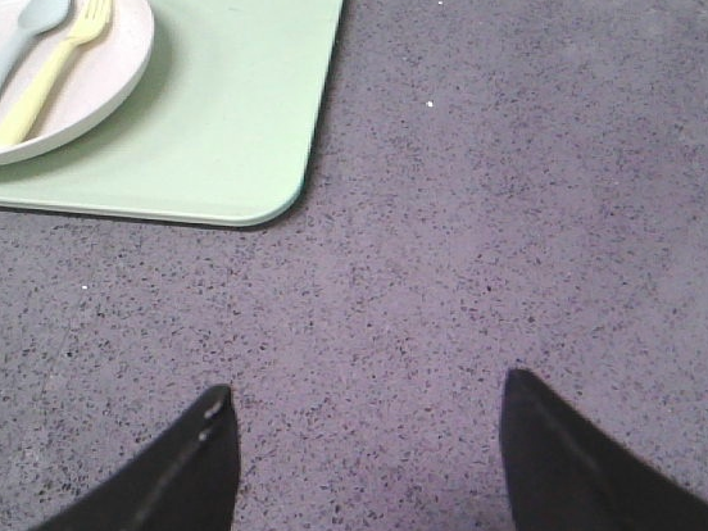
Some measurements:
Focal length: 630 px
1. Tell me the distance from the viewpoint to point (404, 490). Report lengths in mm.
About 280 mm from the camera.
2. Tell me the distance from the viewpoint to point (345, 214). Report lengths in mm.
About 365 mm from the camera.
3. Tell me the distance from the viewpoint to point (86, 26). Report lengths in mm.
About 453 mm from the camera.
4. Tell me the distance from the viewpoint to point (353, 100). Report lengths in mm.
About 417 mm from the camera.
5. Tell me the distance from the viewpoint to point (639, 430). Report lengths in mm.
About 291 mm from the camera.
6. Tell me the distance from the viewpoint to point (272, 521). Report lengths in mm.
About 275 mm from the camera.
